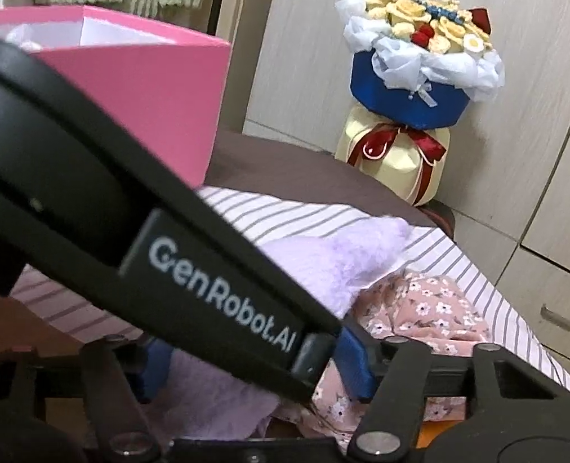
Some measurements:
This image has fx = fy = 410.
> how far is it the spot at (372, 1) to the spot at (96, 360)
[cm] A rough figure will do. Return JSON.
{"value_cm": 64}
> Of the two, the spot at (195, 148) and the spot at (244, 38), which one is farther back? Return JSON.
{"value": "spot at (244, 38)"}
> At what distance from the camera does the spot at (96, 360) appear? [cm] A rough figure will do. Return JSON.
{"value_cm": 8}
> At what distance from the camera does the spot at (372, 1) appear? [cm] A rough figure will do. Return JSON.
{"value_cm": 57}
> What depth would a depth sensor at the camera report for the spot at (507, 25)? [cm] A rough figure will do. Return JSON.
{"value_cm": 66}
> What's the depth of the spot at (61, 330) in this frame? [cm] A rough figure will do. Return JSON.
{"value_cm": 17}
